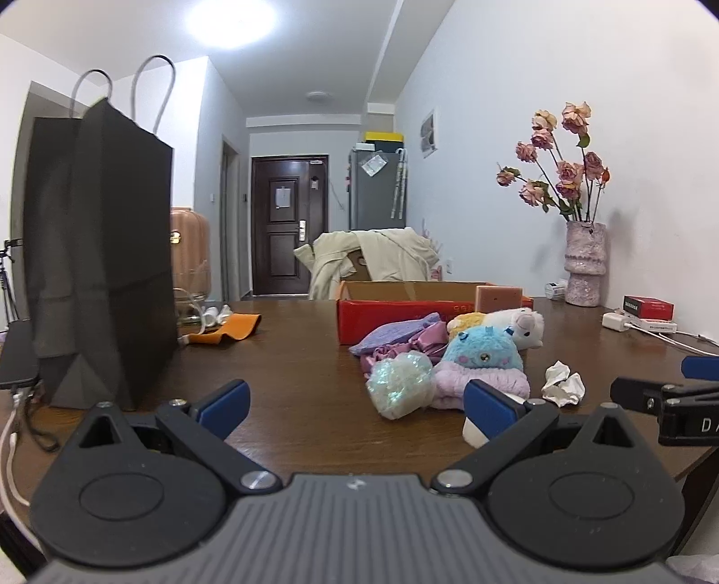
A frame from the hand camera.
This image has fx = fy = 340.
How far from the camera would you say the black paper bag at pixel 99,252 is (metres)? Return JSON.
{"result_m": 0.25}

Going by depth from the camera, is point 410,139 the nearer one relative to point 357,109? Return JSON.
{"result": true}

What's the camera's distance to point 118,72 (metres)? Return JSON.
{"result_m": 2.11}

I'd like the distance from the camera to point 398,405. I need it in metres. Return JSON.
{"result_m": 0.29}

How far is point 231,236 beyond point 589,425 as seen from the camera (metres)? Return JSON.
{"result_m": 4.02}

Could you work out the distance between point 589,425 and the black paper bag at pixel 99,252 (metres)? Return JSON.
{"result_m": 0.36}

